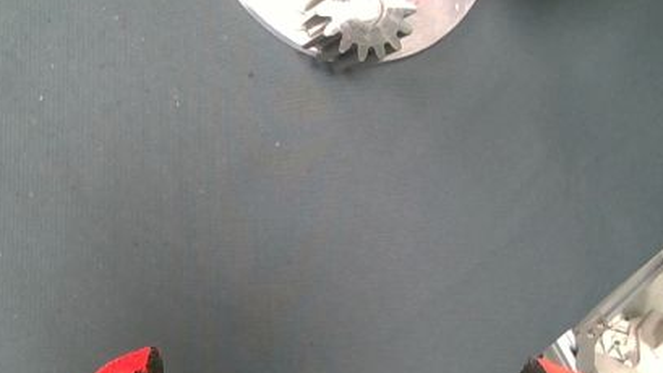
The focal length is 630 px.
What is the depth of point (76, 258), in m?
0.242
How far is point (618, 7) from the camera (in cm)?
32.1
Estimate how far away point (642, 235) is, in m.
0.337
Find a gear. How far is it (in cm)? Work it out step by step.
Position in the image: (362, 7)
Edges: (309, 3), (414, 7)
Span in the image = √((414 - 309)² + (7 - 3)²) = 105 px
True span ≈ 4.2 cm
Depth = focal length × true span / span in the image = 630 × 4.2 / 105 = 25.2 cm
